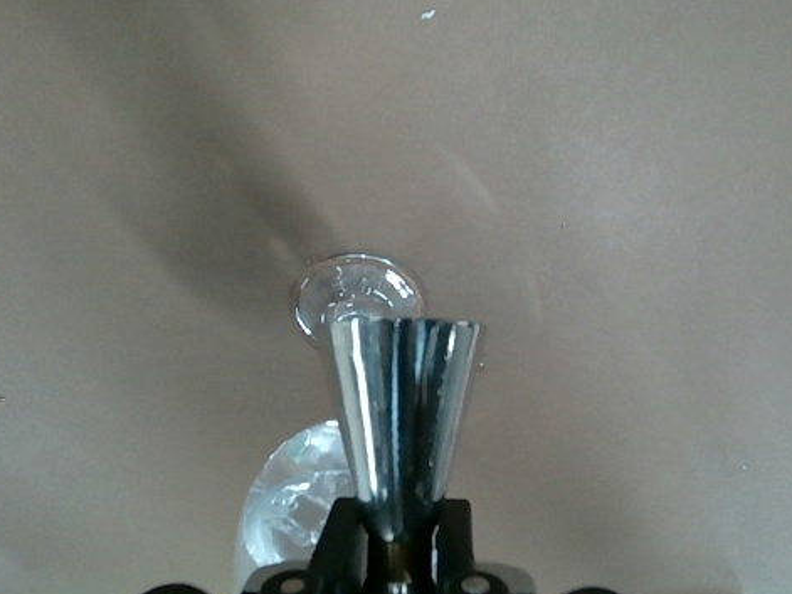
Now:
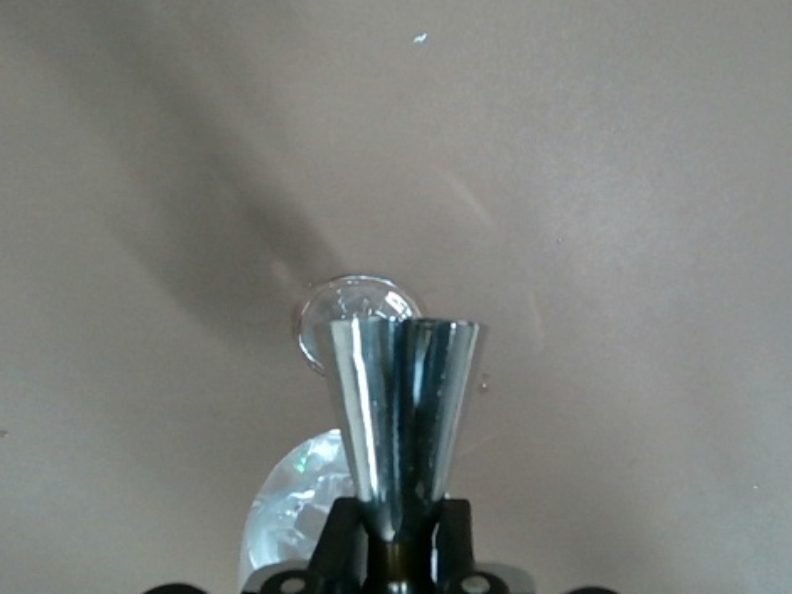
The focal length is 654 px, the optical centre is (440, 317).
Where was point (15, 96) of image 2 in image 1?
[4, 62]
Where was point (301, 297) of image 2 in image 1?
[299, 273]
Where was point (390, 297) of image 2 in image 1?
[390, 275]
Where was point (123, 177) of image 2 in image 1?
[118, 149]
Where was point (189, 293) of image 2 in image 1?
[185, 267]
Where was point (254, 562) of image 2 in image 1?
[250, 548]
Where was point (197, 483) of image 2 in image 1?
[193, 450]
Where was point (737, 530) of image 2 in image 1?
[723, 507]
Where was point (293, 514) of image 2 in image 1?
[288, 503]
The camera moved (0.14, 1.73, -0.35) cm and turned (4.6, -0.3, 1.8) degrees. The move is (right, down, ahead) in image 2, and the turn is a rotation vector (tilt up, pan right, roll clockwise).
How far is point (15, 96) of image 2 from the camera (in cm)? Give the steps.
In image 1: (4, 62)
Lens distortion: small
Corrected for the turn = (4, 62) rotated by (-4.6, 0.3, -1.8) degrees = (14, 135)
Parallax in y = 135 − 96 = 39 px
Pixels from centre = 135 − 317 = -182 px
Depth = (focal length × move down − pixels from centre × move ahead) / parallax = (654 × 1.73 − (-182) × (-0.35)) / 39 = (1131.42 − 63.7) / 39 = 1067.72 / 39 = 27.4 cm
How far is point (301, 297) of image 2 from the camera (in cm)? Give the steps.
In image 1: (299, 273)
Lens distortion: small
Corrected for the turn = (299, 273) rotated by (-4.6, 0.3, -1.8) degrees = (302, 330)
Parallax in y = 330 − 297 = 33 px
Pixels from centre = 330 − 317 = 13 px
Depth = (focal length × move down − pixels from centre × move ahead) / parallax = (654 × 1.73 − 13 × (-0.35)) / 33 = (1131.42 − (-4.55)) / 33 = 1135.97 / 33 = 34.4 cm
